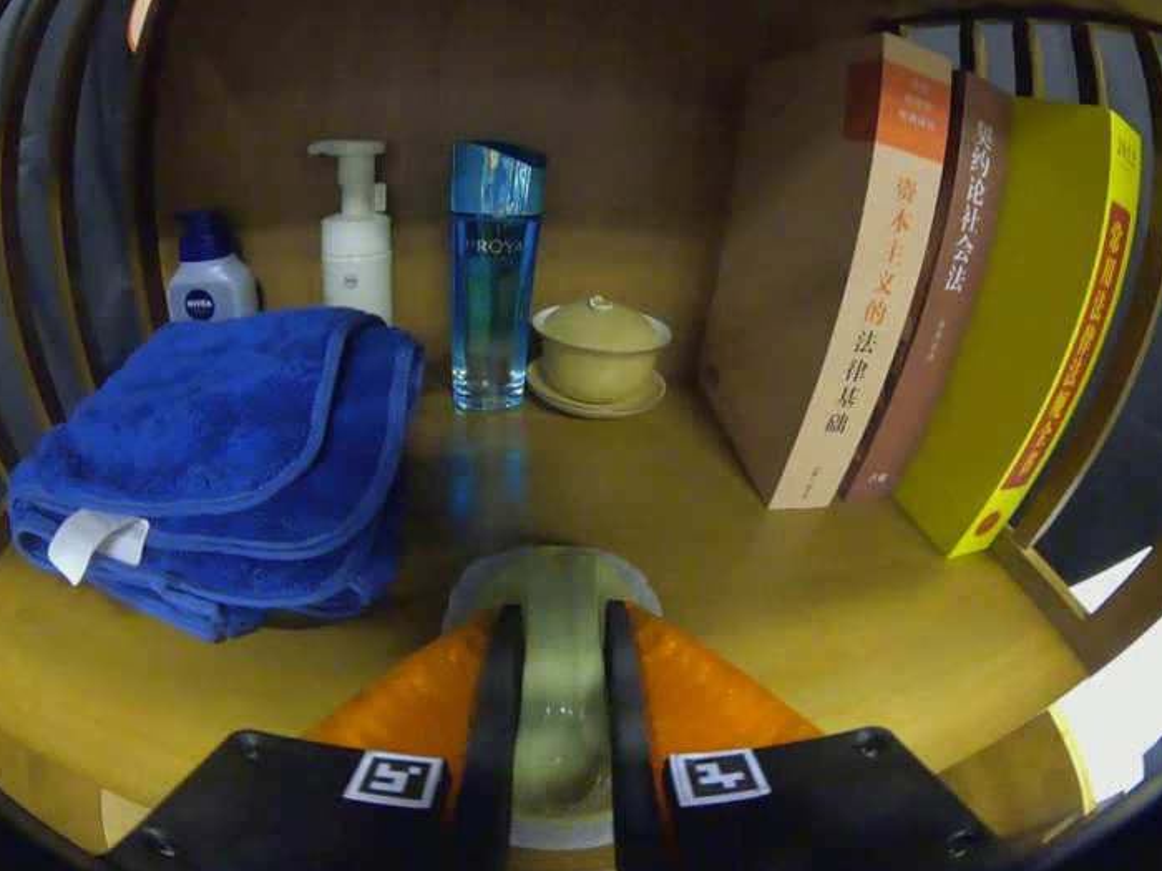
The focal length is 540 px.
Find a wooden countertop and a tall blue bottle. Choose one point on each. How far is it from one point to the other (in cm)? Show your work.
Wooden countertop: at (812, 598), depth ≈ 21.6 cm
Tall blue bottle: at (497, 276), depth ≈ 30.8 cm
Gap in the image plane ≈ 24.2 cm
Depth gap = 30.8 - 21.6 = 9.2 cm
Total distance = sqrt(gap in the image plane^2 + depth gap^2) = sqrt(24.2^2 + 9.2^2) = 25.9 cm
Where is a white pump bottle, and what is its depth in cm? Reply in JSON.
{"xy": [356, 234], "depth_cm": 30.2}
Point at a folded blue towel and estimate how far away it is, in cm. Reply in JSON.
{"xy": [224, 467], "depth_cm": 16.9}
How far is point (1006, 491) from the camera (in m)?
0.211
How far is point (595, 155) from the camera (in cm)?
33.3
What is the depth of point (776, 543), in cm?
25.2
